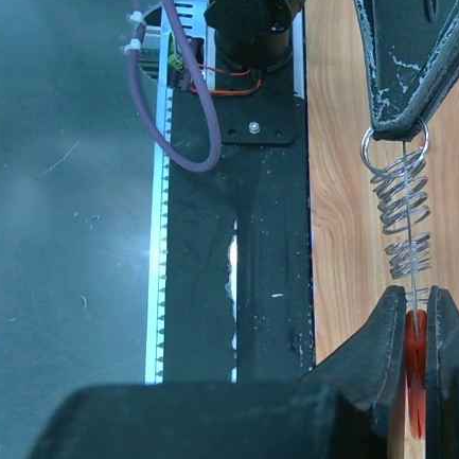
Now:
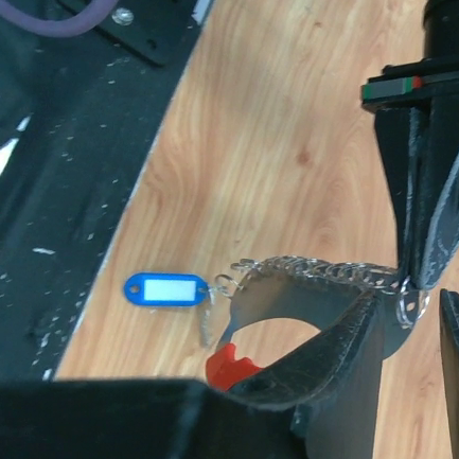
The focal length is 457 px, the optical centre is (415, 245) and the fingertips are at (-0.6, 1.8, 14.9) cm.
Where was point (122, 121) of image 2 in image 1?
[285, 193]
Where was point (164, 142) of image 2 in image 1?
[316, 192]
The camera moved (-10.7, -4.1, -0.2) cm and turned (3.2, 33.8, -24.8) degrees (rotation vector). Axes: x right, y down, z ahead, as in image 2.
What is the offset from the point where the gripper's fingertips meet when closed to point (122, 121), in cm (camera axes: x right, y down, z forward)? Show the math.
Match in image 1: (285, 193)
Lens distortion: small
With the camera's turn undone = (285, 193) rotated by (-3.2, -33.8, 24.8) degrees = (-53, 55)
Shift in x = -53 − 122 = -175 px
Pixels from centre = -53 − 415 = -468 px
Depth = (focal length × move right − pixels from centre × move ahead) / shift = (457 × (-10.7) − (-468) × (-0.2)) / (-175) = (-4889.9 − 93.6) / (-175) = -4983.5 / (-175) = 28.5 cm
Right of the camera ≈ -18.5 cm
Down from the camera ≈ -7.8 cm
Offset = (right, down, depth) − fingertips = (-18.5, -7.8, 28.5) − (-0.6, 1.8, 14.9) = (-17.9, -9.6, 13.6) cm
Between the fingers? no
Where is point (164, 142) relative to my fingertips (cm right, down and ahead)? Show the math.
Match in image 1: (316, 192)
Lens distortion: small
With the camera's turn undone = (316, 192) rotated by (-3.2, -33.8, 24.8) degrees = (2, 81)
Shift in x = 2 − 164 = -162 px
Pixels from centre = 2 − 415 = -413 px
Depth = (focal length × move right − pixels from centre × move ahead) / shift = (457 × (-10.7) − (-413) × (-0.2)) / (-162) = (-4889.9 − 82.6) / (-162) = -4972.5 / (-162) = 30.7 cm
Right of the camera ≈ -17.0 cm
Down from the camera ≈ -7.0 cm
Offset = (right, down, depth) − fingertips = (-17.0, -7.0, 30.7) − (-0.6, 1.8, 14.9) = (-16.4, -8.8, 15.8) cm
Between the fingers? no
